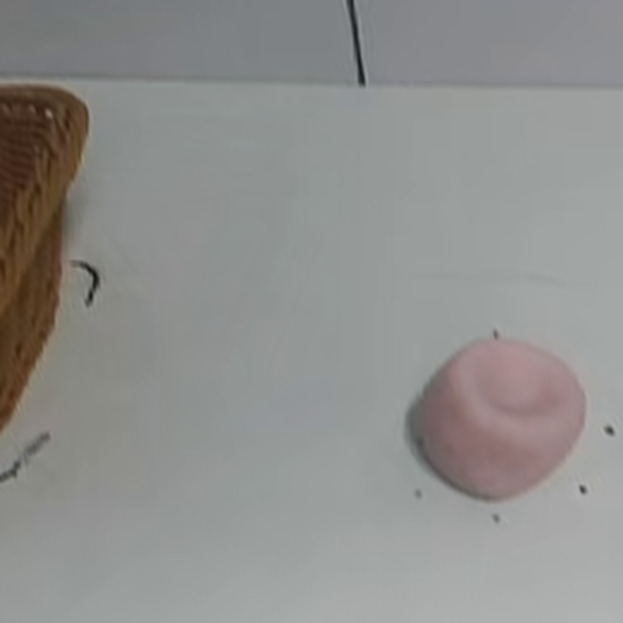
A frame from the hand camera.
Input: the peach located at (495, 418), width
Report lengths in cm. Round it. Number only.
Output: 7
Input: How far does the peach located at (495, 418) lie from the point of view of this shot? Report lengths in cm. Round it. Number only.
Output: 47
